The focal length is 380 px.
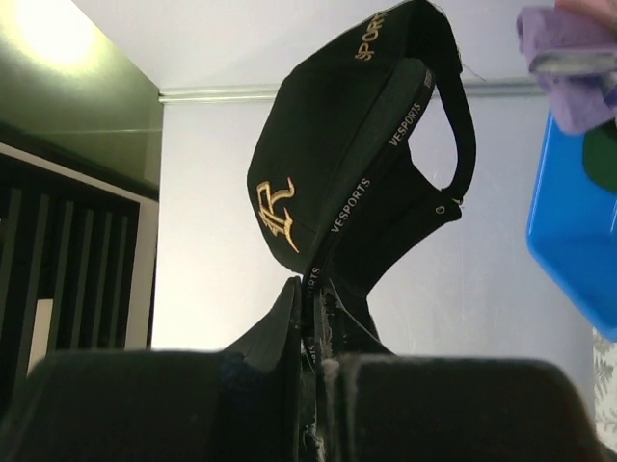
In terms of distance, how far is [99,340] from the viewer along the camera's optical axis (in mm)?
2594

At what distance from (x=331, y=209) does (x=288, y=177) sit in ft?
0.111

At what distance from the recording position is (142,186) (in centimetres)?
225.4

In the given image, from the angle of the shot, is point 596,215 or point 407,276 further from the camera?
point 407,276

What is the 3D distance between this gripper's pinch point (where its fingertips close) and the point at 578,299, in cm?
50.0

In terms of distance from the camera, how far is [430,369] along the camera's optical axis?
0.034m

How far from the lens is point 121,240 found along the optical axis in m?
2.557

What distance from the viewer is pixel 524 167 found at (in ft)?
2.610

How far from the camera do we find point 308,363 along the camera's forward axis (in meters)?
0.099

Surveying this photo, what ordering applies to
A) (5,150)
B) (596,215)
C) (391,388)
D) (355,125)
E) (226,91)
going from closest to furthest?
(391,388), (355,125), (596,215), (226,91), (5,150)

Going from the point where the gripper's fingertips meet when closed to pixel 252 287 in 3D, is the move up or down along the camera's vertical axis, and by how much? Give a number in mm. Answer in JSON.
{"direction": "down", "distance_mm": 102}

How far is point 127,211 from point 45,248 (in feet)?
1.851

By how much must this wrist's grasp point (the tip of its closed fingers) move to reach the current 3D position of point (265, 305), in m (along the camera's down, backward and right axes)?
(0.142, -0.715, -0.105)

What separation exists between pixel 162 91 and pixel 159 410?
100.7cm

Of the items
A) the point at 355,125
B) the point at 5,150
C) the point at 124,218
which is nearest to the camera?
the point at 355,125

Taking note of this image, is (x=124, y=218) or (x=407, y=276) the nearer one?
(x=407, y=276)

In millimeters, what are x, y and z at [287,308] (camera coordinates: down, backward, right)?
(21, -110, -7)

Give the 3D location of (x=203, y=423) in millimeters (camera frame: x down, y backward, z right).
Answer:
(16, -31, -9)

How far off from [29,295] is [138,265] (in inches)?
25.63

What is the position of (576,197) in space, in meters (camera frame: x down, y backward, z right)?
(-0.062, -0.612, 0.434)

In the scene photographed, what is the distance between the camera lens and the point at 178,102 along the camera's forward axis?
938 mm

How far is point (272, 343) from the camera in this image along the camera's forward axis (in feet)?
0.280

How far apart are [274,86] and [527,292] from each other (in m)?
0.705

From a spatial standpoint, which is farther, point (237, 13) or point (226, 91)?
point (226, 91)

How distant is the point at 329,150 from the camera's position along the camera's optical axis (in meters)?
0.141

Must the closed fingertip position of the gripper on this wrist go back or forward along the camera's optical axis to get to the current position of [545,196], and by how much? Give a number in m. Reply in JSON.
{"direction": "forward", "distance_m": 0.473}

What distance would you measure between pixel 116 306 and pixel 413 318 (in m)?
2.356
